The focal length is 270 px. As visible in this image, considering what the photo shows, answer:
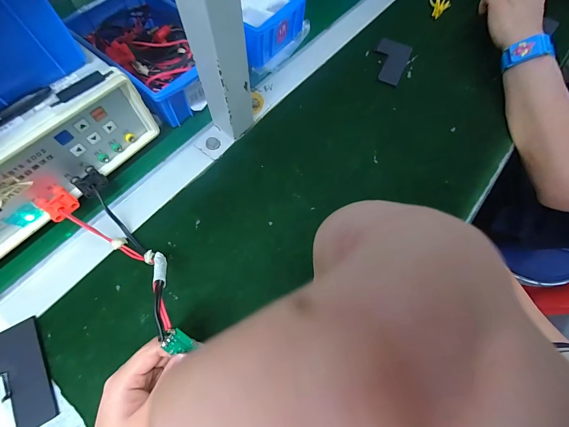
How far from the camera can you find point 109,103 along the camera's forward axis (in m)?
0.283

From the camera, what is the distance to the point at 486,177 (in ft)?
1.156

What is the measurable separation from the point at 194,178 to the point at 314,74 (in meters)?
0.253

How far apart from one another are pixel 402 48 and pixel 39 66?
482 millimetres

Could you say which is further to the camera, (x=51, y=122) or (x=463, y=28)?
(x=463, y=28)

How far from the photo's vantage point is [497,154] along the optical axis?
1.198 ft

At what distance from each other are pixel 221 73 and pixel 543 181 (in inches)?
16.86

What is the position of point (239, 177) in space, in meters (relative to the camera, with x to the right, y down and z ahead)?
(-0.059, -0.046, 0.348)

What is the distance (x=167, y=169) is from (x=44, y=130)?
0.414ft

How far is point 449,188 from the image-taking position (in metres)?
0.348

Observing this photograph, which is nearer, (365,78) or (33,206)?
(33,206)

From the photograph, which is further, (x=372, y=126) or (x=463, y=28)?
(x=463, y=28)

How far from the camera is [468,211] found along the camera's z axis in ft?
1.094

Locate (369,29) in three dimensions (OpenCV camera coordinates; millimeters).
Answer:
(144, -312, 455)

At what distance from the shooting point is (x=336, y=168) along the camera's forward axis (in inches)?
13.87

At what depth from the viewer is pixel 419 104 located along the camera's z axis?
0.405 metres

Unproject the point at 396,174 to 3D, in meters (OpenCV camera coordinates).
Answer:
(0.149, -0.052, 0.358)

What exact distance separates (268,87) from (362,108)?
0.144 m

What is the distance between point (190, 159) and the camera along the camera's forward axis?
0.354 metres

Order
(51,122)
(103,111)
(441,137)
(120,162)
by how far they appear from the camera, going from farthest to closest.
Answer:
1. (441,137)
2. (120,162)
3. (103,111)
4. (51,122)

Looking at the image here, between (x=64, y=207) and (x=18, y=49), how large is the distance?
0.145 metres

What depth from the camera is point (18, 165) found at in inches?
9.93

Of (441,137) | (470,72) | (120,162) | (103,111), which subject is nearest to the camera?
(103,111)
